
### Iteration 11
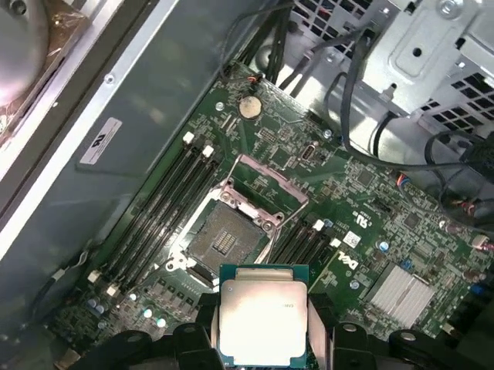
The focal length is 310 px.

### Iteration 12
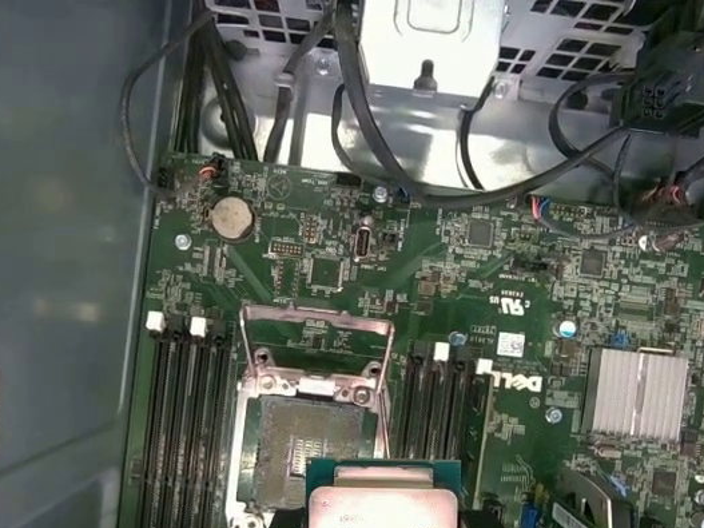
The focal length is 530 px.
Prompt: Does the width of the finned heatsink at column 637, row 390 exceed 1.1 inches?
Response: yes

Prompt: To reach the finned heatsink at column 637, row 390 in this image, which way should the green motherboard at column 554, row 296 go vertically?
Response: down

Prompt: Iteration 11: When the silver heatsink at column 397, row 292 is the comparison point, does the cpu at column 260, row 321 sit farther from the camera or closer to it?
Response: closer

